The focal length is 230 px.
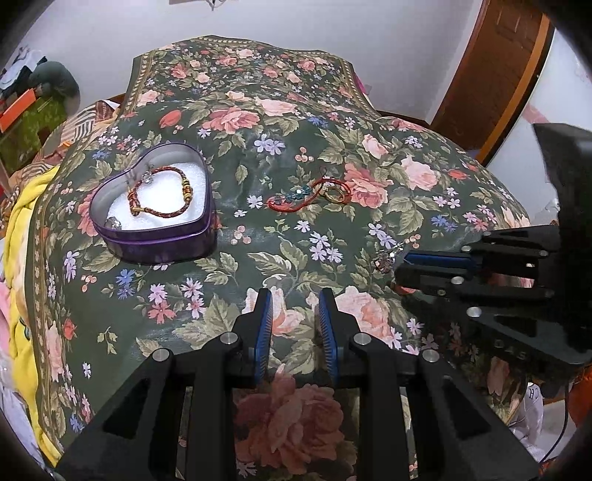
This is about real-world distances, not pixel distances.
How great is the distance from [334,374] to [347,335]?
0.02 metres

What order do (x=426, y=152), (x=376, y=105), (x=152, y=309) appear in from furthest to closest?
(x=376, y=105) → (x=426, y=152) → (x=152, y=309)

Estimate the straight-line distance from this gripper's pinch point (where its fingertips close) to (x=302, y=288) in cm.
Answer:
1.5

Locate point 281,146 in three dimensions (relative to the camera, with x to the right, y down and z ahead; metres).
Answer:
(-0.015, -0.089, 0.209)

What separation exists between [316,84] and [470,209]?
24.28 inches

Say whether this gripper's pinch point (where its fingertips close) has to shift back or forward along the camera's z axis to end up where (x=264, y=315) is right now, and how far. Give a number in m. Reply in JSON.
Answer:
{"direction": "back", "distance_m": 0.033}

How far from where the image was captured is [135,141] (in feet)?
0.64

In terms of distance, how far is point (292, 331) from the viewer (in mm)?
124

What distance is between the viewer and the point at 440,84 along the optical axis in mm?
1471

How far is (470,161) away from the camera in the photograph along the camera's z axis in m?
0.24

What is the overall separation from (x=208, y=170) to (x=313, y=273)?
0.14 meters

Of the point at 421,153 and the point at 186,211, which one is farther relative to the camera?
the point at 421,153

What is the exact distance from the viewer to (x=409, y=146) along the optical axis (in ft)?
0.79

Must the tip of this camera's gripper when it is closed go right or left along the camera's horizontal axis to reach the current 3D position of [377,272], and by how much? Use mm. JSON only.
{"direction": "right", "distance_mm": 62}

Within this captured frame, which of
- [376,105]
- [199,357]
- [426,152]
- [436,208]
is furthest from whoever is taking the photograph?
[376,105]

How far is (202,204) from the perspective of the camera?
0.14 m

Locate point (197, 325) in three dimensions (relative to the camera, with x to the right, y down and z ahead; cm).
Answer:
(-5.7, 4.9, 11.4)

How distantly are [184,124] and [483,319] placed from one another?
297 mm

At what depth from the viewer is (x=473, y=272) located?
11.6cm

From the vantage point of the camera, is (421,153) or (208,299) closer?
(208,299)

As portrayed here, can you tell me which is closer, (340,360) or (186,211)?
(340,360)

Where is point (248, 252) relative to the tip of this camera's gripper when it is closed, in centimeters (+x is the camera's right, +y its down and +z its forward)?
(-3.4, -2.5, 2.4)

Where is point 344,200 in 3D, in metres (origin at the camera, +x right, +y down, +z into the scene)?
(0.045, -0.036, 0.211)

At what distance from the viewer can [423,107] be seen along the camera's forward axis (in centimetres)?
171.8

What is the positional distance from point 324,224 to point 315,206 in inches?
0.97

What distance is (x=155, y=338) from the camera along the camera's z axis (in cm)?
10.0

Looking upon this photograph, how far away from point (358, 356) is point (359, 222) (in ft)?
0.46
